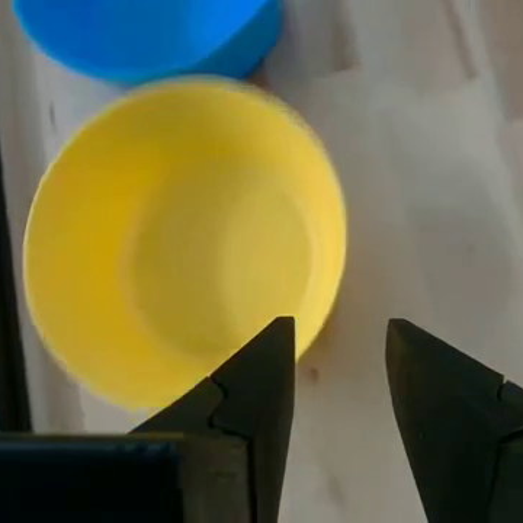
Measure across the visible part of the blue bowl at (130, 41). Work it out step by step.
Real size ≈ 9.8 cm
Opposite edges: (35, 42), (275, 42)
Size in the image = 275 - 35 = 240 px
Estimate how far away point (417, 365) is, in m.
0.084
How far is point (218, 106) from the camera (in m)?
0.178
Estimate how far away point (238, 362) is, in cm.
8.1
